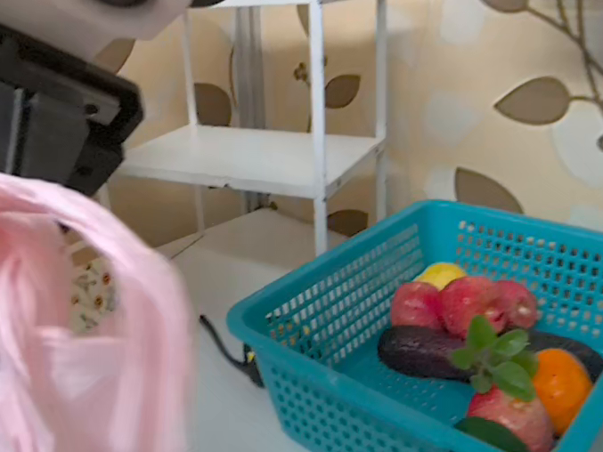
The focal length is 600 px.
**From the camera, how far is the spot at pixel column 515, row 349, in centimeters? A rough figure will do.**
48 cm

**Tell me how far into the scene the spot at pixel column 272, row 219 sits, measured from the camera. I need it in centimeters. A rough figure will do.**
97 cm

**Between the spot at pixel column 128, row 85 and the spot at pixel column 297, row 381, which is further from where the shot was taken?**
The spot at pixel column 297, row 381

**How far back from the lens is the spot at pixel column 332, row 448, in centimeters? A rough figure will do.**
47 cm

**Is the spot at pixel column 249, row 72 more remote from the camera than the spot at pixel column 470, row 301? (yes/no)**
Yes

